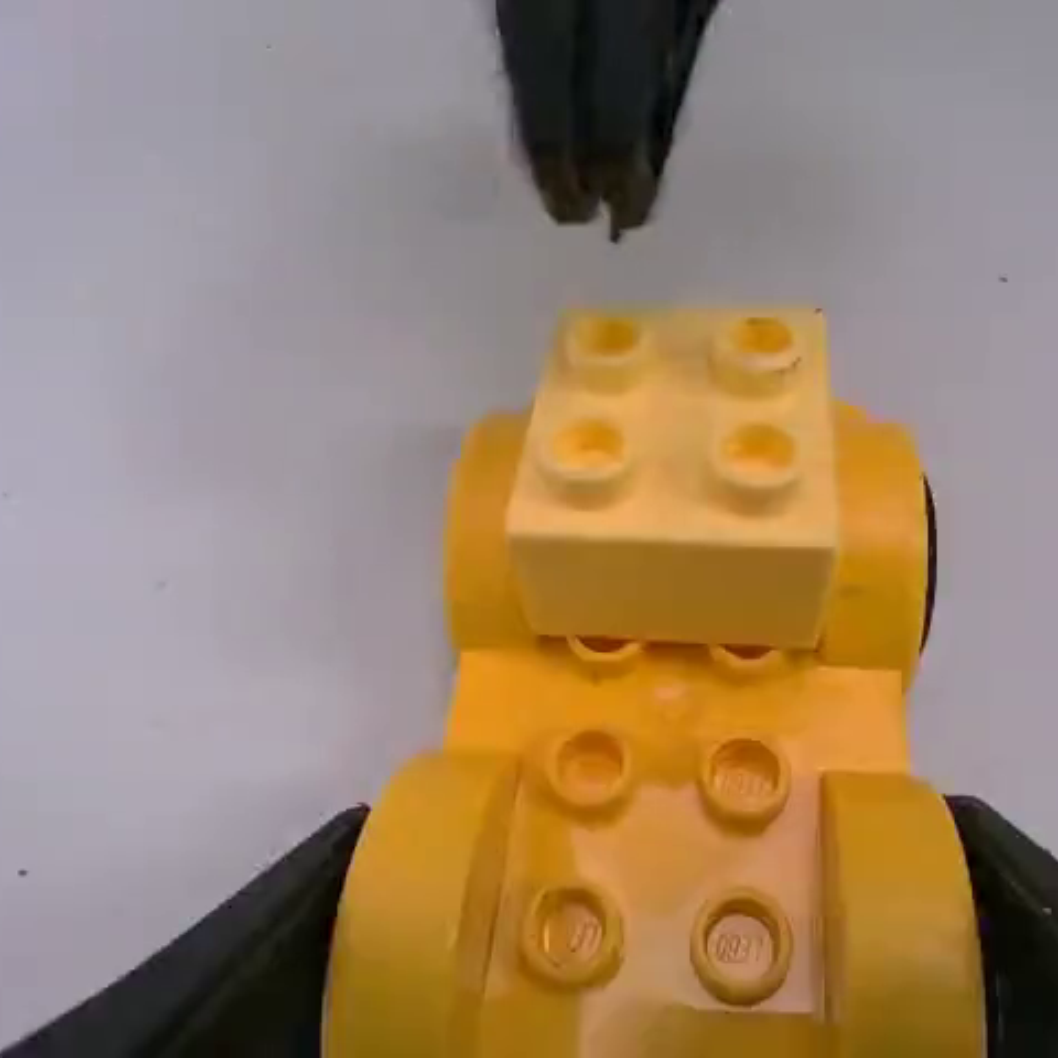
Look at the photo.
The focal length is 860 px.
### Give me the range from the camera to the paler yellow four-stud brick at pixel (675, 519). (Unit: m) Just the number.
0.085

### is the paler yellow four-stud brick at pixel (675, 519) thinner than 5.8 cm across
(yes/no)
yes

